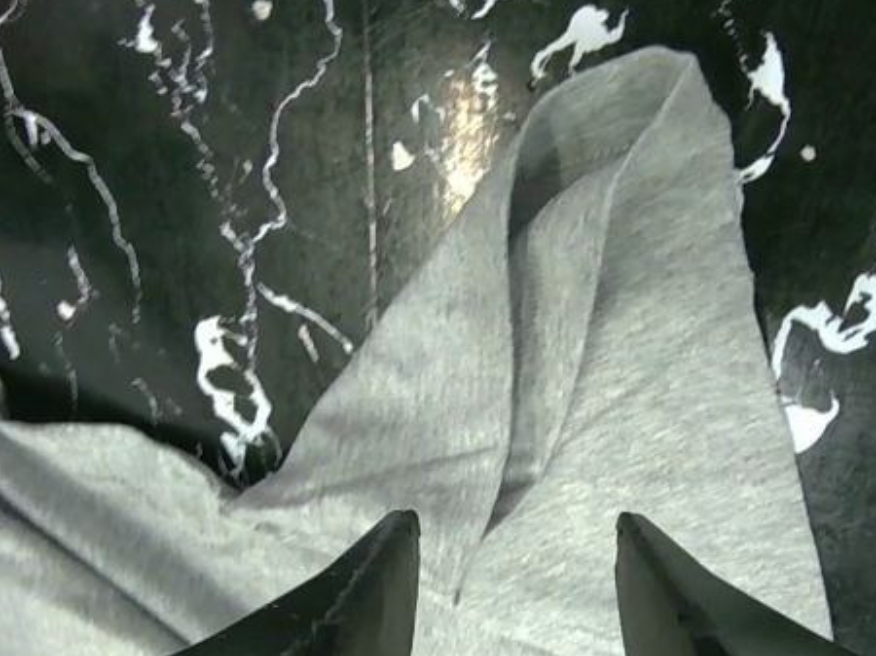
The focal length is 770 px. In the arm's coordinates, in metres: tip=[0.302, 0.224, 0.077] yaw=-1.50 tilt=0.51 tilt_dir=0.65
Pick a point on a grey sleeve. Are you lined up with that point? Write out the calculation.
Grey sleeve: pixel (612, 308)
Where the gripper would land: (586, 402)
Gap right in the image ≈ 0.007 m
Gap up in the image ≈ 0.027 m
Image right, in the arm's axes = (cos(yaw), sin(yaw)) = (cos(-1.50), sin(-1.50)) = (0.071, -0.997)
Image up, in the arm's axes = (-sin(yaw), cos(yaw)) = (0.997, 0.071)
Move = gap right * image right + gap up * image up = 0.007 * (0.071, -0.997) + 0.027 * (0.997, 0.071) = (0.027, -0.005) m
Goal = tip + move = (0.302, 0.224) + (0.027, -0.005) = (0.329, 0.219) m
Distance to move = sqrt(0.027^2 + (-0.005)^2) = 0.027 m
Lined up (within 0.02 m)? 0.027 >= 0.02, so no
